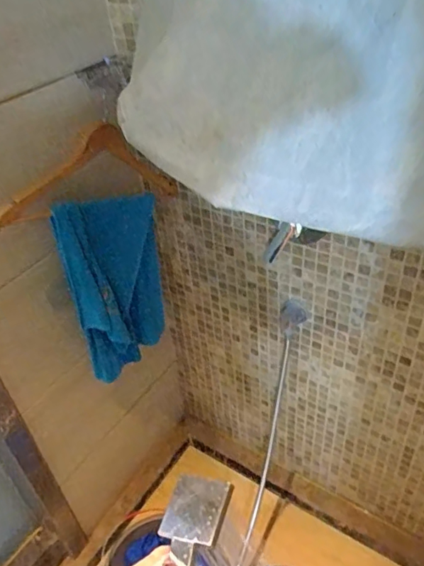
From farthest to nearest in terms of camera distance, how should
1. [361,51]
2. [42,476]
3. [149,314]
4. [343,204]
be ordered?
[42,476], [149,314], [343,204], [361,51]

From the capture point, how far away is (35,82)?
33.48 inches

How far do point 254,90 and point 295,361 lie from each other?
757mm

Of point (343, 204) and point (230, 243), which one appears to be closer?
point (343, 204)

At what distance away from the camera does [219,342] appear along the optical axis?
1354 millimetres

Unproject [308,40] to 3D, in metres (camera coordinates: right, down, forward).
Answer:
(0.111, -0.280, 0.575)

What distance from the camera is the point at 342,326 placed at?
1069 millimetres

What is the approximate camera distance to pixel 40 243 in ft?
2.92

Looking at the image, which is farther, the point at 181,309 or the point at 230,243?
the point at 181,309

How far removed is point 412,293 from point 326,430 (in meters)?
0.56

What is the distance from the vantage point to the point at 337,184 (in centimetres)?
67.5

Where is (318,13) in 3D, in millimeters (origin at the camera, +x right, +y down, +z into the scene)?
(121, -304, 562)

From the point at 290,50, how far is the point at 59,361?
82.7 cm

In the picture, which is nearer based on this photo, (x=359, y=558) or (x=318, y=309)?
(x=318, y=309)

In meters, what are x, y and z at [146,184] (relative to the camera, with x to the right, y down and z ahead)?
(-0.144, -0.214, 1.091)

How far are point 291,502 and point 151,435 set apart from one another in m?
0.46

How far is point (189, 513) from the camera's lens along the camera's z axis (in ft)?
2.06

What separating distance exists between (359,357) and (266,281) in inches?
10.44

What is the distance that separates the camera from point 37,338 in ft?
3.45

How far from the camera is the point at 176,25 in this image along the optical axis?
622mm

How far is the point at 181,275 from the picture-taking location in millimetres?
1264

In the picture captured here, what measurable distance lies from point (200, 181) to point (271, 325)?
0.57 meters

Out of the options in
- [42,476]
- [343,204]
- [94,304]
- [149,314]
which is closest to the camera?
[343,204]
